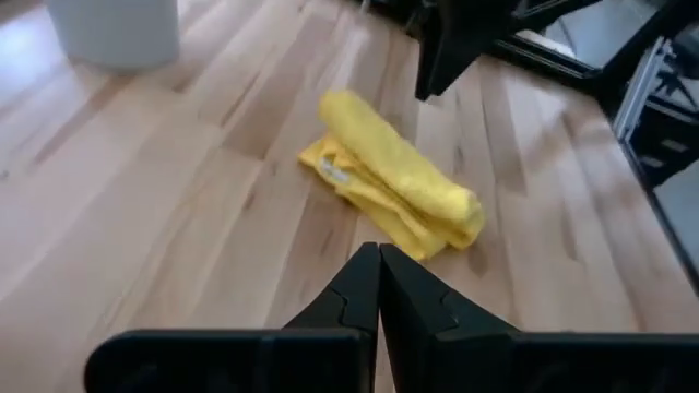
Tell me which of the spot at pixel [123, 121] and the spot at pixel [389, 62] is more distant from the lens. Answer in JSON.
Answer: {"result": "spot at pixel [389, 62]"}
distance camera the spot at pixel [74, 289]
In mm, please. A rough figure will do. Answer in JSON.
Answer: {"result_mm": 204}
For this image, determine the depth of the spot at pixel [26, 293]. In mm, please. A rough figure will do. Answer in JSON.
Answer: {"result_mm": 196}
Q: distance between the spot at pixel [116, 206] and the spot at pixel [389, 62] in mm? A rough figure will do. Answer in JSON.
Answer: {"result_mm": 359}
